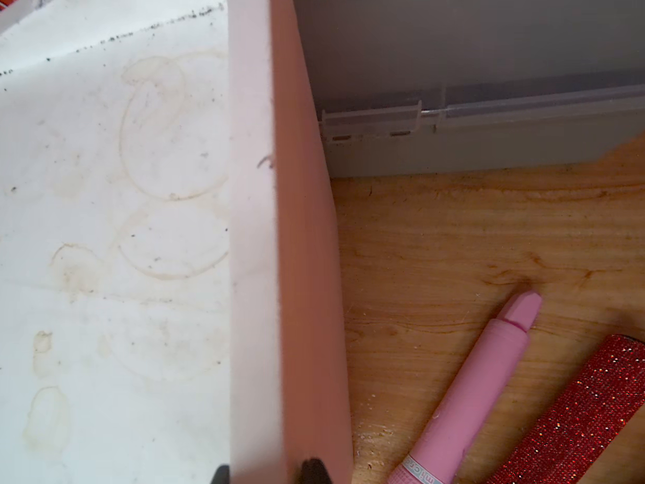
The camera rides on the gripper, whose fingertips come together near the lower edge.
- the red glittery cylinder at x=626, y=368 sideways correction: 26.2 centimetres to the right
- remaining fingertip advance to the red glittery cylinder at x=626, y=368: 14.6 centimetres
